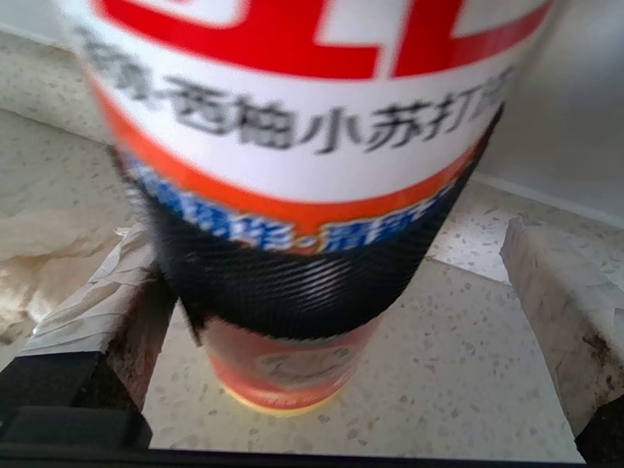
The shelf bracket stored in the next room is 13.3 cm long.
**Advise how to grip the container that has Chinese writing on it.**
Grip its sides firmly and keep it upright.

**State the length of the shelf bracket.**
13.3 cm

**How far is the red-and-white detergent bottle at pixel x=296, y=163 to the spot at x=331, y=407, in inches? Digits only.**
5.3

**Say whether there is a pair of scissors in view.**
No, there isn't.

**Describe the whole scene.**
A red, white and orange container with Chinese writing stands upright on a pale speckled surface, with a black mesh-like band around it. Gripper fingers wrapped in worn, whitish tape are on either side of it, and a crumpled off-white material lies at the left.

